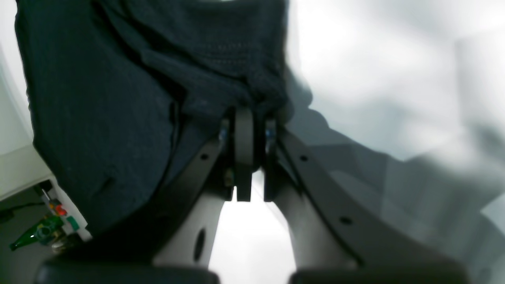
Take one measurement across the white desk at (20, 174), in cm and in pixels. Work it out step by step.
Actual size ~ 9.7 cm
Edges: (10, 151), (26, 187)
Size in pixels = sqrt((26 - 10)**2 + (187 - 151)**2) = 39 px
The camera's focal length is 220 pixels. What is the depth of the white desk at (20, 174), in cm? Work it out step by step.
Depth = focal length * actual size / size in pixels = 220 * 9.7 / 39 = 54.7 cm
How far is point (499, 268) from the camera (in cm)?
9.6
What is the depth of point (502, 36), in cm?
7.2
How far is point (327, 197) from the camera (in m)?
0.07
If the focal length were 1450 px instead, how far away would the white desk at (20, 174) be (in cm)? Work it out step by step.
Depth = focal length * actual size / size in pixels = 1450 * 9.7 / 39 = 360.6 cm
